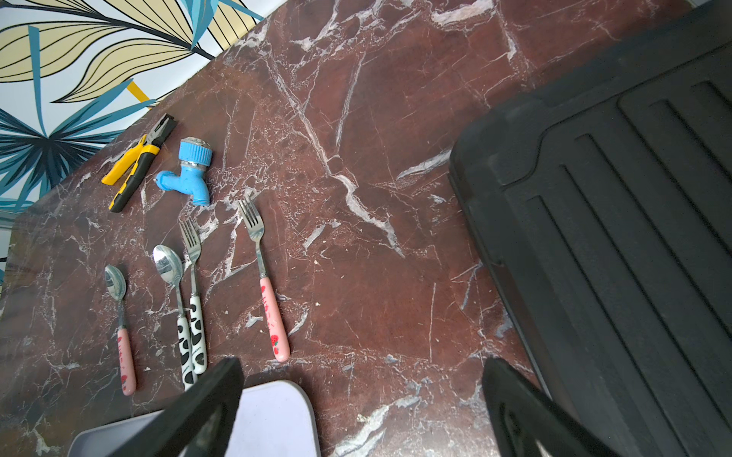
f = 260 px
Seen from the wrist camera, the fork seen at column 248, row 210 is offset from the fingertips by 14 cm left.
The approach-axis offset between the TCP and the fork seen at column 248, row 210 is 23 cm.
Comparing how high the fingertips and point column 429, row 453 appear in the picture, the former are higher.
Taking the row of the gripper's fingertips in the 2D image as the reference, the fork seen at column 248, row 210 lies above it.
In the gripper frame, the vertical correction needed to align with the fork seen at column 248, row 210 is 4 cm down.
